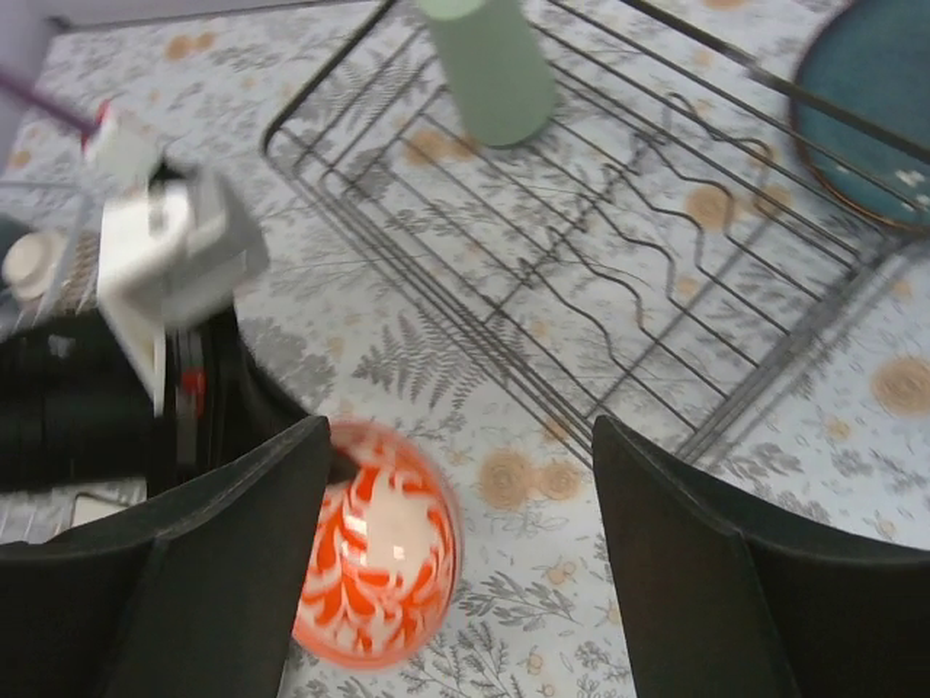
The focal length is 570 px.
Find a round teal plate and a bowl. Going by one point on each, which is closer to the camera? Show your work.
Round teal plate: at (866, 64), depth ≈ 41.8 cm
Bowl: at (385, 559), depth ≈ 30.5 cm
Comparison: 30.5 < 41.8
Closer to the camera: bowl
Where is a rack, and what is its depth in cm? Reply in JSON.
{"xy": [637, 265], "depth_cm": 44.9}
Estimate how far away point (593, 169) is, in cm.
48.0
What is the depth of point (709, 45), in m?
0.373
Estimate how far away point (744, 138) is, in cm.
44.6
